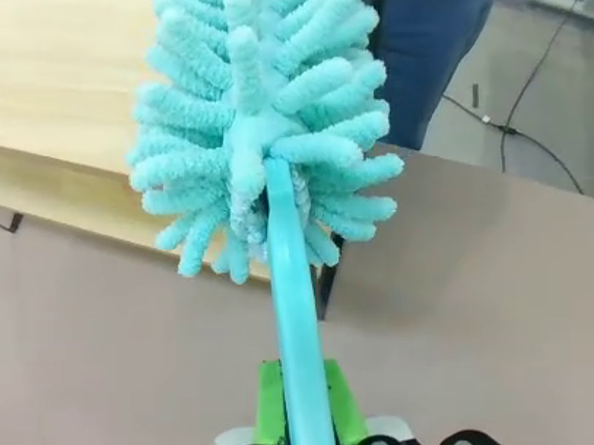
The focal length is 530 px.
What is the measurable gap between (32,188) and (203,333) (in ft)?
0.768

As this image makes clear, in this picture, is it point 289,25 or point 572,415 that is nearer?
point 289,25

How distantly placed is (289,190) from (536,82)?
149.7cm

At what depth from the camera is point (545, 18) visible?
1.434m

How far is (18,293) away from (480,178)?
1.832ft

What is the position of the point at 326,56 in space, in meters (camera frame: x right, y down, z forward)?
(0.009, -0.048, 0.148)

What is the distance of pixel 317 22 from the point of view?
0.462 ft

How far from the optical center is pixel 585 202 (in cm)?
53.0

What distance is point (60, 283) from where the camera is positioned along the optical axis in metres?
0.584

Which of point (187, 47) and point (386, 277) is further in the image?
point (386, 277)

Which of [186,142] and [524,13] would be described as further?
[524,13]

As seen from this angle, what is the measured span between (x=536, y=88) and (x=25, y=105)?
1451 millimetres

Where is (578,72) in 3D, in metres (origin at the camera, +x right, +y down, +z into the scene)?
(0.835, -0.451, 1.387)

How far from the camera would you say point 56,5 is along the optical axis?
269 mm

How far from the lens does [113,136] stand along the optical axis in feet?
0.763

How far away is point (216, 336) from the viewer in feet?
1.776

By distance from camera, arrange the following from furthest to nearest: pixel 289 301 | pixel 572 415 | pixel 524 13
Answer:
pixel 524 13, pixel 572 415, pixel 289 301

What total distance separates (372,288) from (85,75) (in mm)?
382

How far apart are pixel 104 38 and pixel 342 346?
0.386 m

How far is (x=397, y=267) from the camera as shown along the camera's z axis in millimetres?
551

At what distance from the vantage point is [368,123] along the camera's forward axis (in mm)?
140

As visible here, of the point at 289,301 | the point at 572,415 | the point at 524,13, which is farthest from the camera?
the point at 524,13

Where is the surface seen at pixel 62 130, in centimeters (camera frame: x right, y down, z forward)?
(-11.4, -4.6, 24.0)
